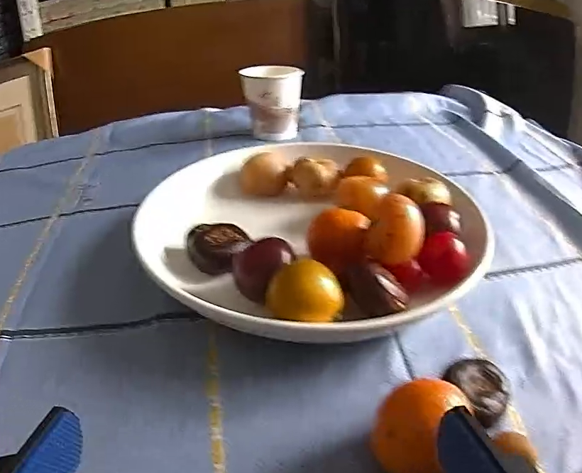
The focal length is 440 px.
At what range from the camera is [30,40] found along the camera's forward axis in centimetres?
107.3

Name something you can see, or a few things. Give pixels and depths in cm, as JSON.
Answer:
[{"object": "paper cup", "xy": [272, 100], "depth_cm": 50.2}, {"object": "white bowl", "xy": [166, 221], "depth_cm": 32.7}]

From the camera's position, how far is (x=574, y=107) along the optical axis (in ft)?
4.736

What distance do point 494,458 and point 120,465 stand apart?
0.572 ft

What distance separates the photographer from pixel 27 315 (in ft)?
0.882

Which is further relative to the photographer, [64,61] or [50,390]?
[64,61]

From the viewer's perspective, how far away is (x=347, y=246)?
266 mm

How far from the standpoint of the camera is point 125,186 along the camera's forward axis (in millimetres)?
438

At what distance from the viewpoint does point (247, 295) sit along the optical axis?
0.256m

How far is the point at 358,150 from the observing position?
414 millimetres

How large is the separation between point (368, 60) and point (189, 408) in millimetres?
1240

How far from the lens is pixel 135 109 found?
1239 mm

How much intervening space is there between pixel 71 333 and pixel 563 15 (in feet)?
6.192

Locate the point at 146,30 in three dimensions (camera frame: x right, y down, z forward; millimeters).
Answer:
(-413, -628, 1152)

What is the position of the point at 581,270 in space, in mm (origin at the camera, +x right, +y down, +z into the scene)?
(248, 21, 311)

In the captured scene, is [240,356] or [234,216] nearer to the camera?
[240,356]

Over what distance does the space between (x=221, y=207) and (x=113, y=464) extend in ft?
0.776
